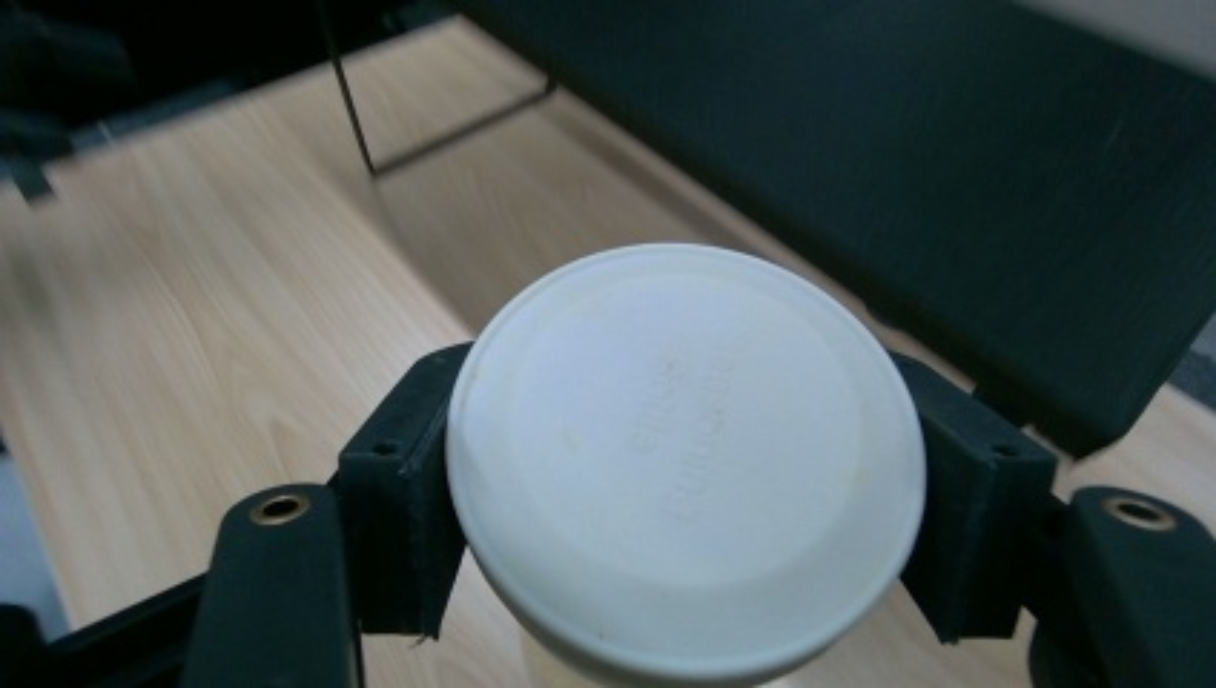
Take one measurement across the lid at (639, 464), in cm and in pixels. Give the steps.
Actual size ≈ 6.2 cm
Endpoints: (448, 464), (922, 464)
Size in pixels = 922 − 448 = 474 px
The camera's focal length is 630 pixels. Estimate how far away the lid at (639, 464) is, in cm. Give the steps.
Depth = focal length × actual size / size in pixels = 630 × 6.2 / 474 = 8.2 cm
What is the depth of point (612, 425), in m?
0.085
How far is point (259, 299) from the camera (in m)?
0.493
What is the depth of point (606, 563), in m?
0.075
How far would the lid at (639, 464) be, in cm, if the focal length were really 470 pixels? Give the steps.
Depth = focal length × actual size / size in pixels = 470 × 6.2 / 474 = 6.1 cm
